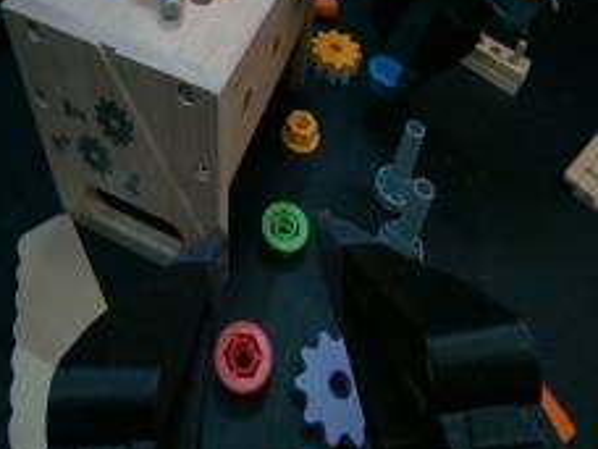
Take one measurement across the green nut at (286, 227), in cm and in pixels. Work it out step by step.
Physical span ≈ 3.2 cm
Opposite edges: (260, 227), (308, 227)
Apparent span = 308 - 260 = 48 px
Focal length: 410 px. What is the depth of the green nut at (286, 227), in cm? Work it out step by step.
Distance from the camera = focal length × physical span / apparent span = 410 × 3.2 / 48 = 27.3 cm
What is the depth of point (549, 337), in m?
0.257
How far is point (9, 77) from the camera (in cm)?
34.9
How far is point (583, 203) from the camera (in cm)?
32.3
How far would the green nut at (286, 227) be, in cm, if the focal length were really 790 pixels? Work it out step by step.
Distance from the camera = focal length × physical span / apparent span = 790 × 3.2 / 48 = 52.7 cm
